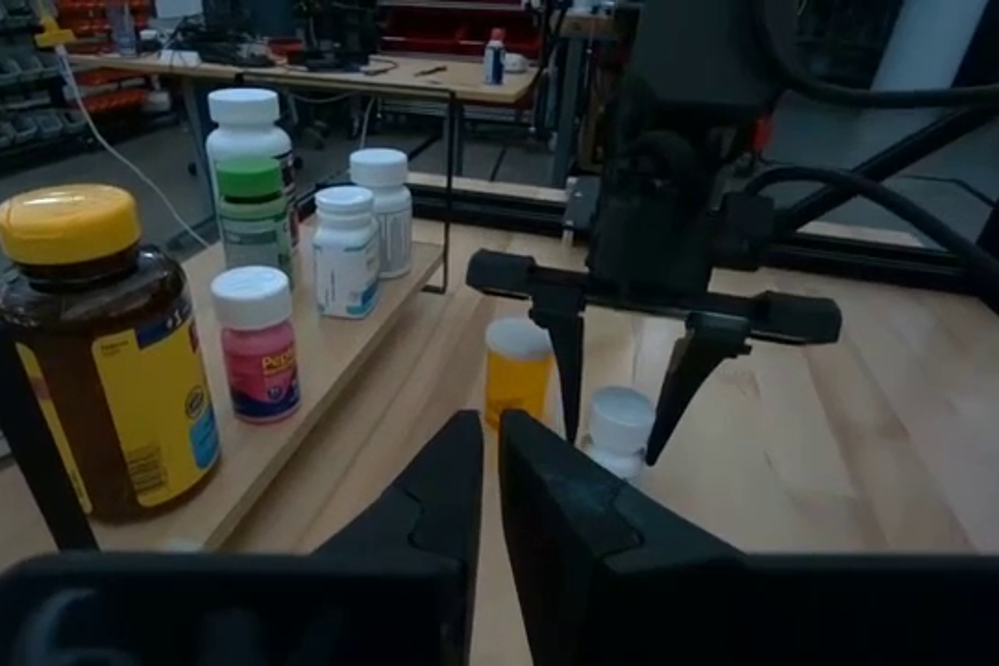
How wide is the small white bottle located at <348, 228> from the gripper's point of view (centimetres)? 4.4
